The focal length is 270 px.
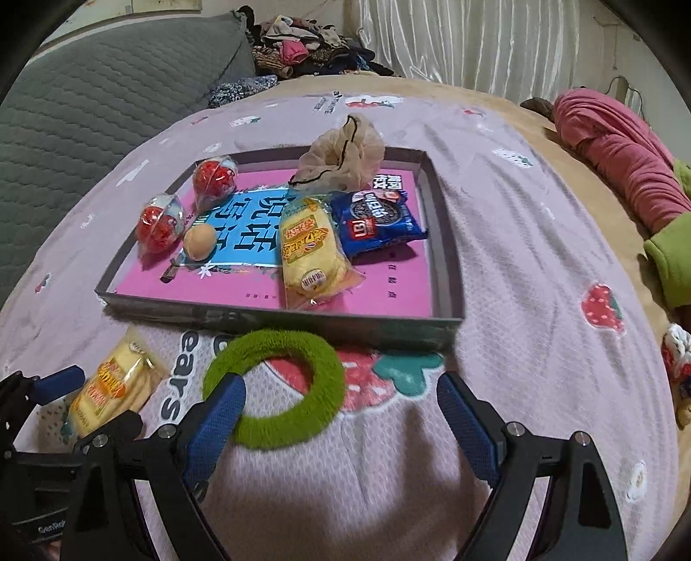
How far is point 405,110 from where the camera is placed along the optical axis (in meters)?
0.447

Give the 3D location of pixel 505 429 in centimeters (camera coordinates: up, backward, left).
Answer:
(-4.3, -7.0, -5.5)

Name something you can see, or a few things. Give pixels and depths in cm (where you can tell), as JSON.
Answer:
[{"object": "shallow tray", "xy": [449, 276], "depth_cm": 17.0}, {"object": "green fuzzy ring", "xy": [277, 389]}]

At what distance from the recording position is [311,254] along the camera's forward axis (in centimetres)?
16.4

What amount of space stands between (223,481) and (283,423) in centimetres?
5.3

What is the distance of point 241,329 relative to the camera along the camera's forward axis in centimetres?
16.6

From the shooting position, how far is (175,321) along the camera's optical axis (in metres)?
0.174

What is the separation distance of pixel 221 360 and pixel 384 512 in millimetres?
120

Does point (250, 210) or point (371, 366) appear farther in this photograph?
point (250, 210)

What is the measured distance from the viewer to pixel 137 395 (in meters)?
0.132

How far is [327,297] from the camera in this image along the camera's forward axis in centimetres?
16.1

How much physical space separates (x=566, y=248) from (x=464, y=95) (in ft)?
3.334

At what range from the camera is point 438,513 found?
0.095 meters

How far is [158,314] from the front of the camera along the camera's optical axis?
17.1 centimetres

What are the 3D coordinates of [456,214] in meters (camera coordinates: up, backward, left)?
(0.084, -0.230, -0.109)

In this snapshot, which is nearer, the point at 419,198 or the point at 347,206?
the point at 347,206

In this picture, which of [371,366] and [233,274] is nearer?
[371,366]

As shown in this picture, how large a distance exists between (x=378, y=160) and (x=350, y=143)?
0.032 meters
